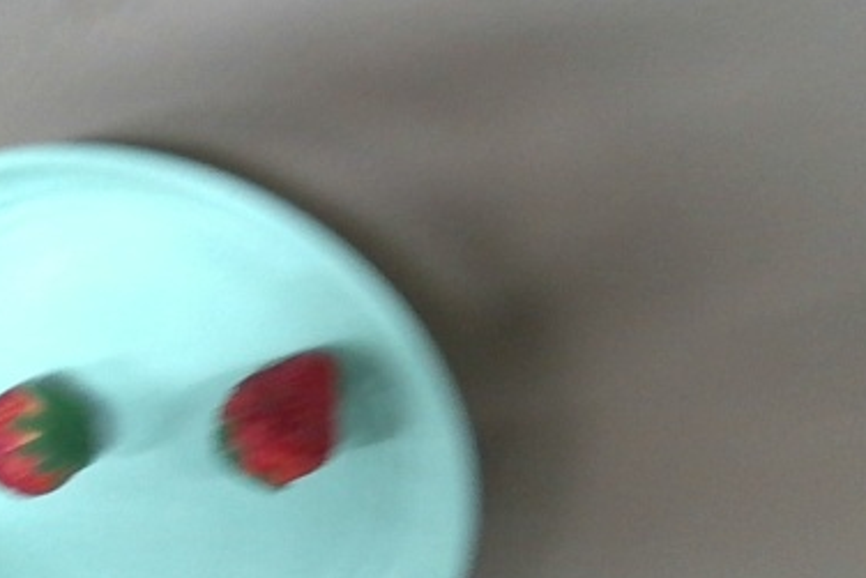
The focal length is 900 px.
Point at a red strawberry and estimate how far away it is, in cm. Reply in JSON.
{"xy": [282, 427], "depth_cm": 23.3}
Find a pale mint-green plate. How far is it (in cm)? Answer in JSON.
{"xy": [143, 272], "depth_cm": 24.4}
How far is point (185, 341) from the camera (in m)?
0.252
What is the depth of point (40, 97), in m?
0.233
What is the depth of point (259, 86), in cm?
22.5
